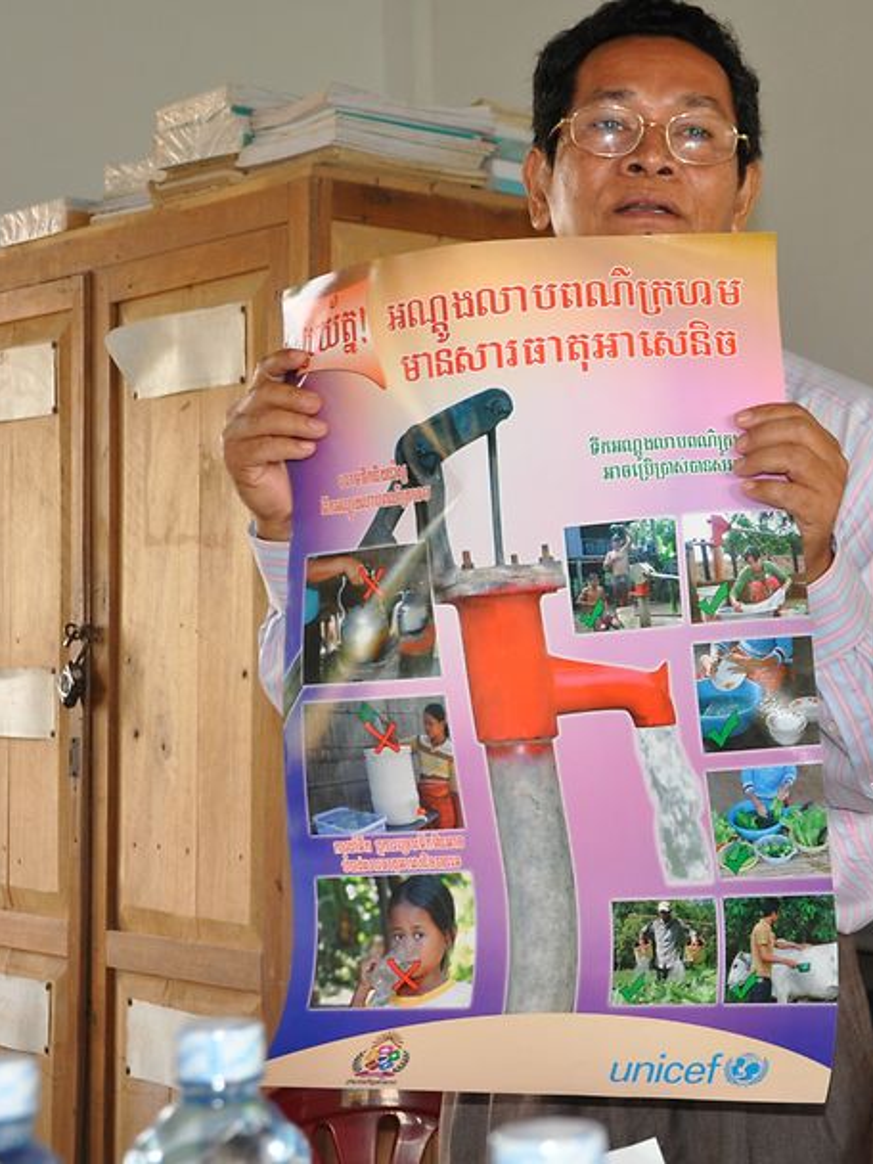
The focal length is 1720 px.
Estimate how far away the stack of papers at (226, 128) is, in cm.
323.7
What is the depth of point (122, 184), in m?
3.555
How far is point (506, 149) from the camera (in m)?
3.312
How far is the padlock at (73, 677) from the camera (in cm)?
346.9
